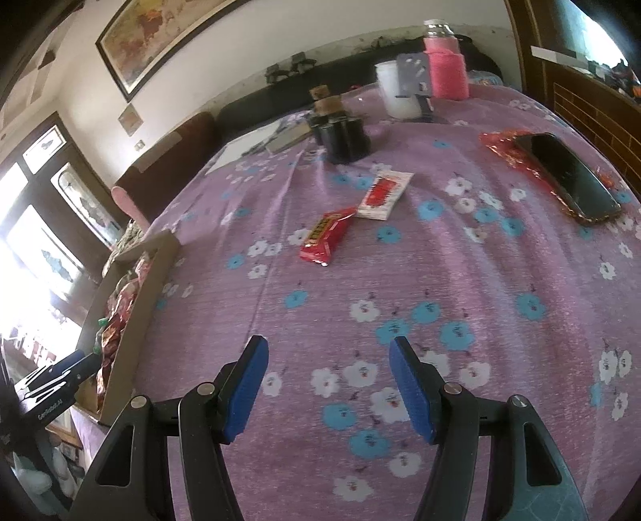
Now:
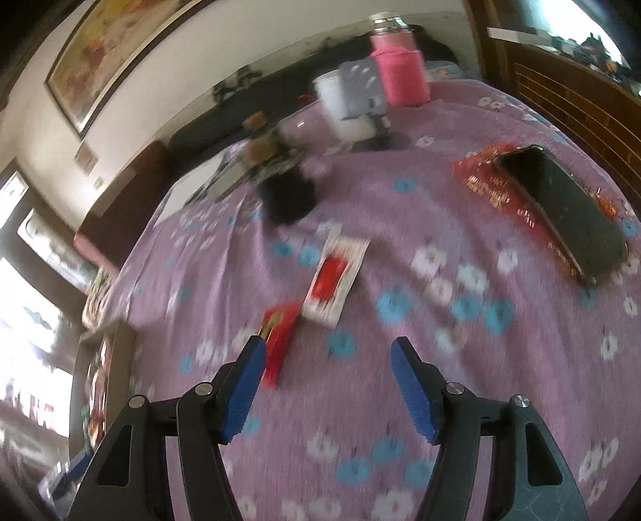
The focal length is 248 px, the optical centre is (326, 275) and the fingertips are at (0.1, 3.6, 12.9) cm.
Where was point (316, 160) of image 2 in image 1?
[371, 126]
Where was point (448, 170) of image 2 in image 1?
[476, 141]
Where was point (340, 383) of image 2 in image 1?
[385, 259]
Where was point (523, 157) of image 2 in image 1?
[536, 139]
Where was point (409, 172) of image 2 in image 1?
[446, 138]
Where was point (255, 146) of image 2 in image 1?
[330, 100]
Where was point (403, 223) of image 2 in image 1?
[439, 165]
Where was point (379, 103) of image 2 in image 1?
[426, 88]
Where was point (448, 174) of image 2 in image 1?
[476, 143]
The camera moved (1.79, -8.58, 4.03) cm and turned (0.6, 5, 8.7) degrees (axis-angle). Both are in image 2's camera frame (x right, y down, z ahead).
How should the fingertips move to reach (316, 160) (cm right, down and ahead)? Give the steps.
In image 1: (371, 126)
Lens distortion: too large to triangulate
Depth ≈ 29.7 cm
Right of the camera ≈ -1.3 cm
Down from the camera ≈ -14.9 cm
Offset = (right, down, depth) - fingertips = (-1.3, -14.9, 29.7) - (0.1, 3.6, 12.9) = (-1.4, -18.5, 16.8) cm
Between the fingers? no
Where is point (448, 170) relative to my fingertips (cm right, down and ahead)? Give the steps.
In image 1: (476, 141)
Lens distortion: too large to triangulate
Depth ≈ 20.1 cm
Right of the camera ≈ 11.7 cm
Down from the camera ≈ -10.0 cm
Offset = (right, down, depth) - fingertips = (11.7, -10.0, 20.1) - (0.1, 3.6, 12.9) = (11.6, -13.6, 7.2) cm
Between the fingers? no
